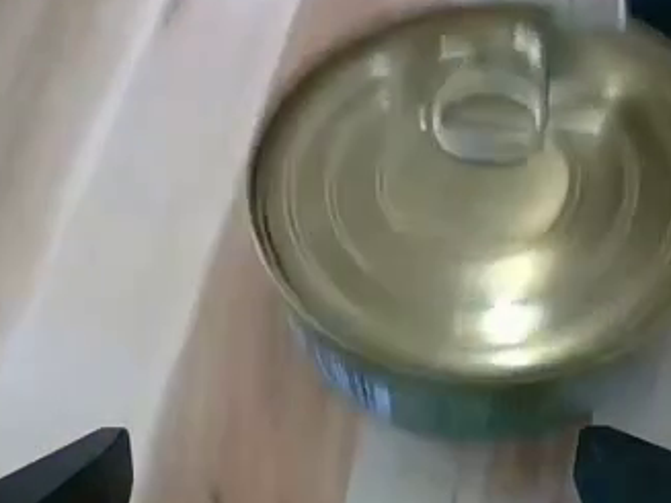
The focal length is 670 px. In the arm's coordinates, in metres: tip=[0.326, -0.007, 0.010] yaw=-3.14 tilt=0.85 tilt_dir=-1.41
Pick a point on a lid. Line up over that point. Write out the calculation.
Lid: pixel (491, 173)
Going straight down, the gripper lands at: (375, 499)
Error right in the image ≈ 0.026 m
Error up in the image ≈ 0.048 m
Image right, in the arm's axes = (cos(yaw), sin(yaw)) = (cos(-3.14), sin(-3.14)) = (-1.000, -0.002)
Image up, in the arm's axes = (-sin(yaw), cos(yaw)) = (0.002, -1.000)
Move = error right · image right + error up · image up = 0.026 · (-1.000, -0.002) + 0.048 · (0.002, -1.000) = (-0.026, -0.048) m
New position = tip + move = (0.326, -0.007) + (-0.026, -0.048) = (0.300, -0.055) m
Distance to move = √((-0.026)² + (-0.048)²) = 0.055 m
Lined up before the move (within 0.02 m)? 0.055 ≥ 0.02, so no
